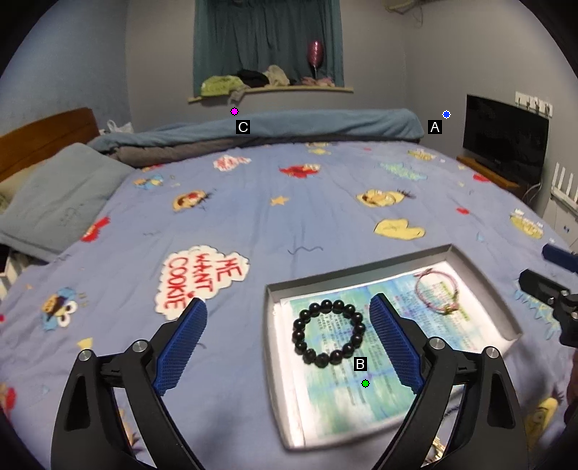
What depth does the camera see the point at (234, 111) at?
Its depth is about 72.2 inches.
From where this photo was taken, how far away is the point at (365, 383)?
Roughly 7.1 inches from the viewpoint.
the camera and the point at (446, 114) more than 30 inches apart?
yes
